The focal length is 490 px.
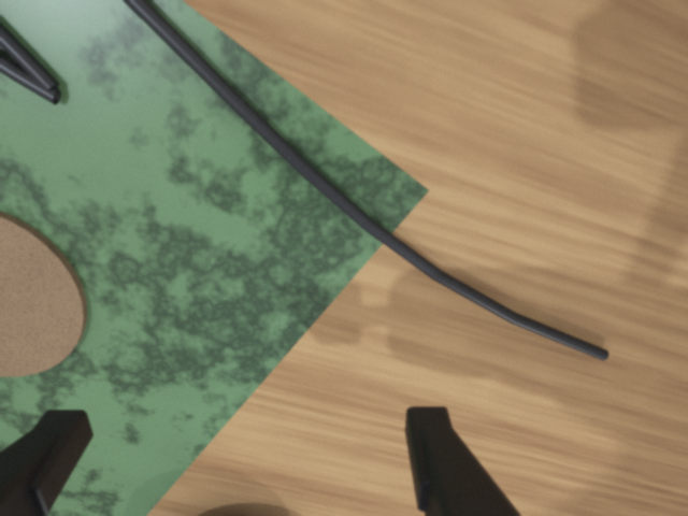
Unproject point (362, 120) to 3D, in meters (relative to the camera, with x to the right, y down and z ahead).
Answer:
(0.007, -0.053, 0.190)

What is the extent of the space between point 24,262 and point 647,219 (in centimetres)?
27.0

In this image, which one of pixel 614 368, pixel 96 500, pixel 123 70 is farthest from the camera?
pixel 96 500

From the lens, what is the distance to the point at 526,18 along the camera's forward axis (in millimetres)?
175

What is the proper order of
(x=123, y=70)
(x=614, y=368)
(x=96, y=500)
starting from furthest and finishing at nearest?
(x=96, y=500), (x=614, y=368), (x=123, y=70)

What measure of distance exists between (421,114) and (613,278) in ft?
0.392

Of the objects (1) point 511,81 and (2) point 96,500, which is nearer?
(1) point 511,81

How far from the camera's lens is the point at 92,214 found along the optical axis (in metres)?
0.205

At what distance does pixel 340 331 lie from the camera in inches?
9.22

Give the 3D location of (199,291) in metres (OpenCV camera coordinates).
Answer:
(-0.066, 0.015, 0.222)

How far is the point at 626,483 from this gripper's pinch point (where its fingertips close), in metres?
0.262

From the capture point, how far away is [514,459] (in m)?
0.276

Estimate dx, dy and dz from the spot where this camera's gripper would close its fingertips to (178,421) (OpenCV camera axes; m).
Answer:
(-0.062, 0.043, 0.126)

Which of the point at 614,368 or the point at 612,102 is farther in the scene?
the point at 614,368

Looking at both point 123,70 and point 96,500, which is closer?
point 123,70

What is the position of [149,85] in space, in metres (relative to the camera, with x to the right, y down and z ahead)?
(-0.073, -0.064, 0.182)

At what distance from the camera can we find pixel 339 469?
0.277 meters

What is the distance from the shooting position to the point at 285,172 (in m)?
0.198

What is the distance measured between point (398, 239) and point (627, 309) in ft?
0.388

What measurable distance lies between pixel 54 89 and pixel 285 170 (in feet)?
0.290

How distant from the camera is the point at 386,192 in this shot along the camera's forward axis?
203 millimetres

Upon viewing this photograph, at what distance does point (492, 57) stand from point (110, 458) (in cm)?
27.5

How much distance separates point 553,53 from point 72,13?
0.173 metres

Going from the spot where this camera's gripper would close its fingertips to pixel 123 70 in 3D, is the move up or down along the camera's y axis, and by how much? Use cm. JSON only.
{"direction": "up", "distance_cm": 11.3}

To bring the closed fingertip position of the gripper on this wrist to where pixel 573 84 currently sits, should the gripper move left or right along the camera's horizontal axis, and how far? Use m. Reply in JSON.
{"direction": "right", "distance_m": 0.113}

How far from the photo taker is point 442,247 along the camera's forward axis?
0.215 metres

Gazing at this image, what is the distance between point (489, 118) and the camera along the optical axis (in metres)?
0.190
